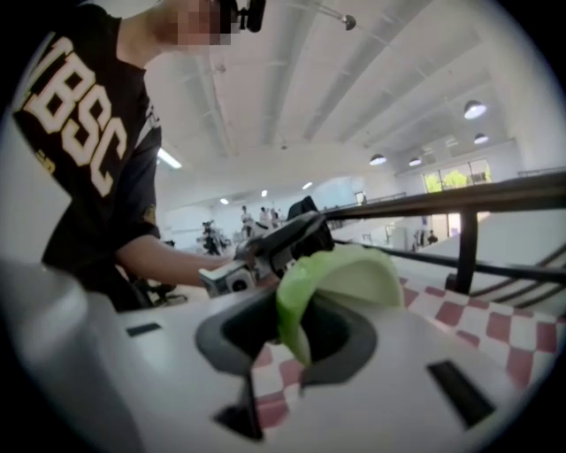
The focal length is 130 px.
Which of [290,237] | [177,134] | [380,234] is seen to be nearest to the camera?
[290,237]

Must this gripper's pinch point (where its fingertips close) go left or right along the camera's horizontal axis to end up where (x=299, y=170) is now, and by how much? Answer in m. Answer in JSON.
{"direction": "right", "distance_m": 0.444}

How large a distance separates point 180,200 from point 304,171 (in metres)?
4.11

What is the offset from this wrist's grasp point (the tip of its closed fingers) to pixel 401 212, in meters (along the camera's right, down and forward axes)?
(0.435, -0.090, 0.297)

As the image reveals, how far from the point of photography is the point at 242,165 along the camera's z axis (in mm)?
3872

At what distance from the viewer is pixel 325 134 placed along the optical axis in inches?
149.55

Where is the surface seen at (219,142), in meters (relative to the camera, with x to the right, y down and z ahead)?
(-1.807, -2.186, 3.110)

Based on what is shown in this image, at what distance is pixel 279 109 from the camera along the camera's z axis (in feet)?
8.08

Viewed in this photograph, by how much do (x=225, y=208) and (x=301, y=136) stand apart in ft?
11.96

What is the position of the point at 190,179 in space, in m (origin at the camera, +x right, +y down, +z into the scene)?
(-3.028, -1.386, 3.602)

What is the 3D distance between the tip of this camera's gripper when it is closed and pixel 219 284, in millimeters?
75

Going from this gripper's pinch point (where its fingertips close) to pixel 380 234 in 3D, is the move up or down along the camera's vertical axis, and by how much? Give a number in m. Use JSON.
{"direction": "down", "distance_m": 0.469}

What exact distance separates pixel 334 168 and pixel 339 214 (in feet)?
13.58

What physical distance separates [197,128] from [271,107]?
1.77 meters

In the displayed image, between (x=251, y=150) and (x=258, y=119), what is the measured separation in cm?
123.3

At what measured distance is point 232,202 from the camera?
15.485 feet

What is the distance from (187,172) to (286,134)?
335.0 cm

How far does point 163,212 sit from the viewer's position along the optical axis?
11.315 feet

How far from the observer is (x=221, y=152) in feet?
11.60

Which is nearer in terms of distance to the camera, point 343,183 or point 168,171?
point 168,171

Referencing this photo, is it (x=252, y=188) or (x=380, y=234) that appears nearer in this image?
(x=252, y=188)

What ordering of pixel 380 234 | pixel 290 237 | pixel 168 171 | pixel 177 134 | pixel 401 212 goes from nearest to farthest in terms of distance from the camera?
pixel 290 237
pixel 401 212
pixel 177 134
pixel 168 171
pixel 380 234

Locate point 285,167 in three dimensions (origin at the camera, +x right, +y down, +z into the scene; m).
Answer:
(-0.019, -1.754, 4.055)

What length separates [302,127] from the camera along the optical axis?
347.4cm

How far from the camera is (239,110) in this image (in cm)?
228.0

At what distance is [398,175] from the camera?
4761 mm

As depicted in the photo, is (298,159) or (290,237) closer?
(290,237)
